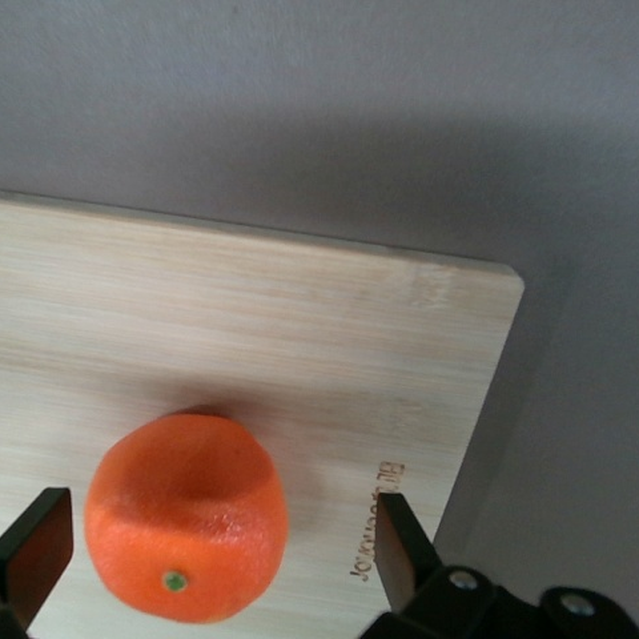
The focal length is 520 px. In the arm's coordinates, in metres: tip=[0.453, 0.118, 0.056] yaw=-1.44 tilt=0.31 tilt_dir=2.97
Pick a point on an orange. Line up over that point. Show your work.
Orange: at (187, 519)
Going straight down, the gripper lands at: (225, 516)
Error right in the image ≈ -0.012 m
Error up in the image ≈ 0.000 m
Image right, in the arm's axes = (cos(yaw), sin(yaw)) = (cos(-1.44), sin(-1.44)) = (0.130, -0.991)
Image up, in the arm's axes = (-sin(yaw), cos(yaw)) = (0.991, 0.130)
Move = error right · image right + error up · image up = -0.012 · (0.130, -0.991) + 0.000 · (0.991, 0.130) = (-0.002, 0.012) m
New position = tip + move = (0.453, 0.118) + (-0.002, 0.012) = (0.451, 0.130) m
Distance to move = √((-0.002)² + 0.012²) = 0.012 m
Lined up before moving (within 0.02 m)? 0.012 < 0.02, so yes
